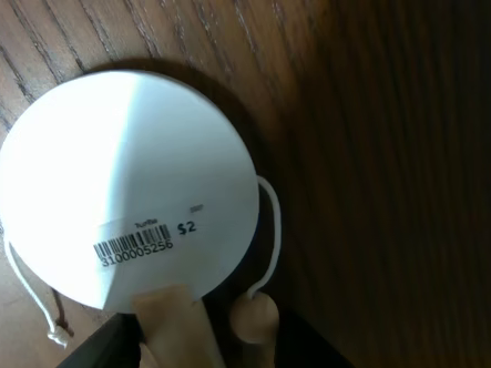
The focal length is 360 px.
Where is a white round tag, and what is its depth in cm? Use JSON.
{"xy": [121, 190], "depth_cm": 6.8}
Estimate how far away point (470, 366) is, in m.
0.10
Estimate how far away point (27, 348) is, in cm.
10.0
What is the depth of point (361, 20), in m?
0.06
